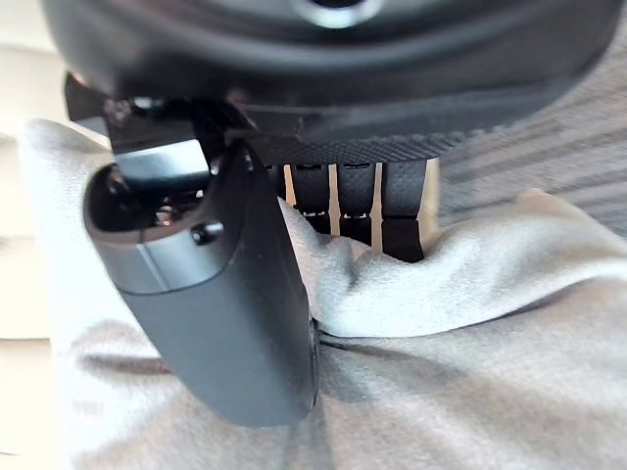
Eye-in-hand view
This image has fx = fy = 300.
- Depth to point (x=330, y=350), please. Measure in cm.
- 10.1 centimeters
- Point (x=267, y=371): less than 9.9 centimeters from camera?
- yes
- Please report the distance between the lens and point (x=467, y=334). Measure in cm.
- 9.4 centimeters
